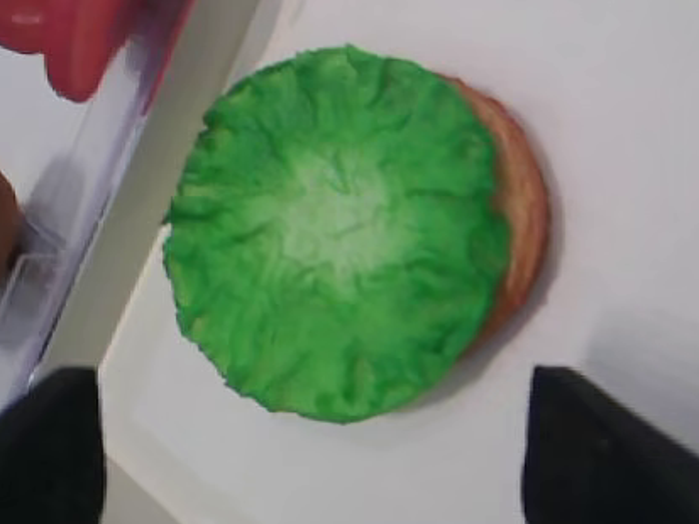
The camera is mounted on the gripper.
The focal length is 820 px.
Not the pixel distance, the real one: how far is the lettuce @ [335, 278] from the spot @ [523, 205]? Answer: Best guess: 5.7 centimeters.
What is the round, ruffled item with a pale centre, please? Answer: A toy lettuce leaf.
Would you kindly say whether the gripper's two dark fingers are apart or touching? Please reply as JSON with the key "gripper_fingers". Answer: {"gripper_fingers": "apart"}
Where along the depth axis is point [187, 519], counting from the camera? Answer: The depth is 31.1 centimeters.
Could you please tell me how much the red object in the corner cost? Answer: Can't tell from the photo.
